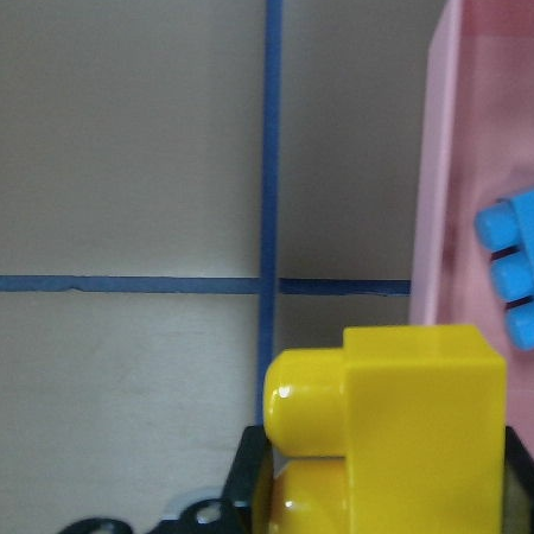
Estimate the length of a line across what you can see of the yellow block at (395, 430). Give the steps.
Real size ≈ 6.1 cm
Endpoints: (267, 430), (503, 430)
Size in the image = 503 − 267 = 236 px
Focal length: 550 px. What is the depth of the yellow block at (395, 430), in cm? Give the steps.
Distance from the camera = focal length × real size ÷ size in the image = 550 × 6.1 ÷ 236 = 14.2 cm
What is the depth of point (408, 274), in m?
0.333
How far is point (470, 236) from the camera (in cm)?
33.0
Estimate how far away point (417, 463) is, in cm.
14.0
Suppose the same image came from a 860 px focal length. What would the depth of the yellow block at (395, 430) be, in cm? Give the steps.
Distance from the camera = focal length × real size ÷ size in the image = 860 × 6.1 ÷ 236 = 22.2 cm
